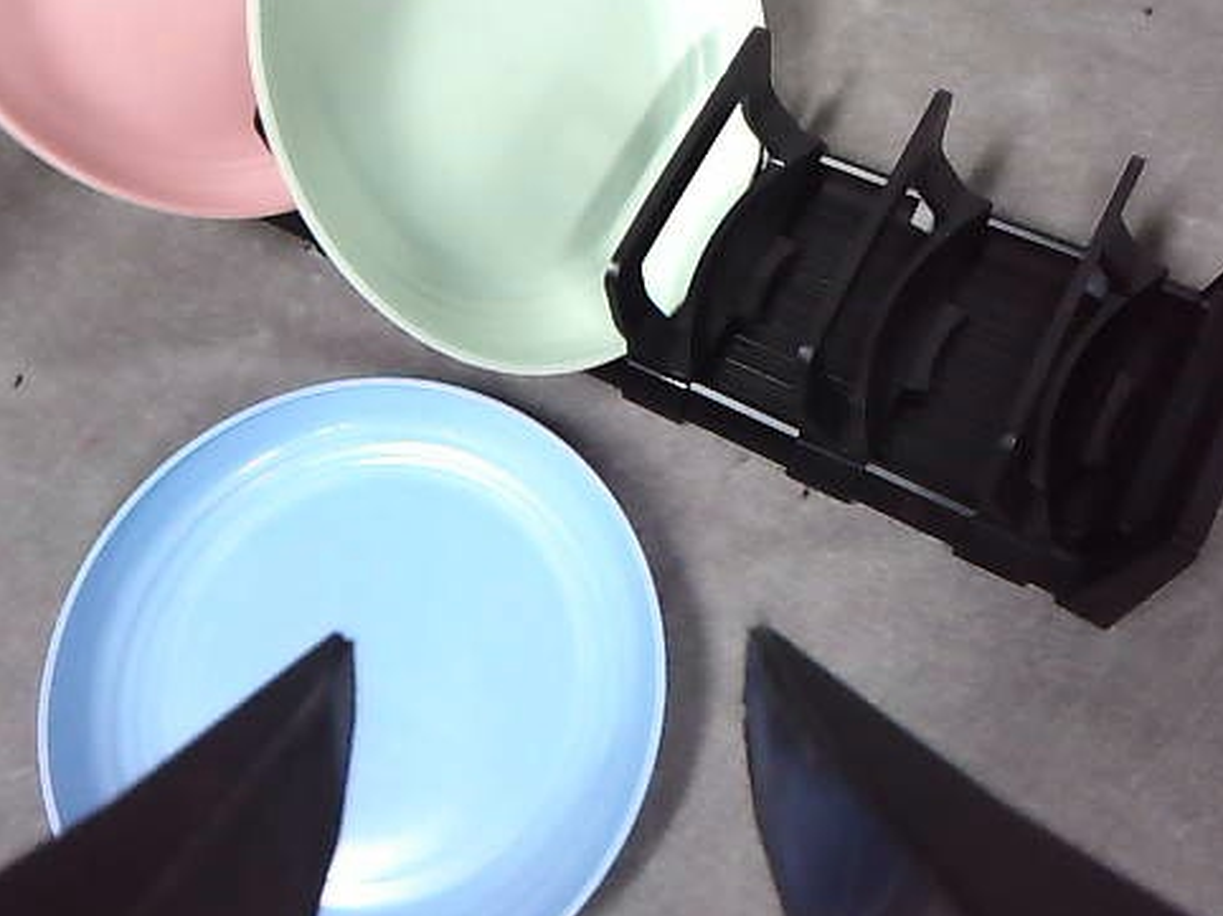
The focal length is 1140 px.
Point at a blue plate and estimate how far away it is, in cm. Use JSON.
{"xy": [412, 518], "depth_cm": 39.6}
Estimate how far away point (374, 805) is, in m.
0.36
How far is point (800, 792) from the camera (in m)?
0.10
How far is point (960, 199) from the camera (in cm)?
39.1
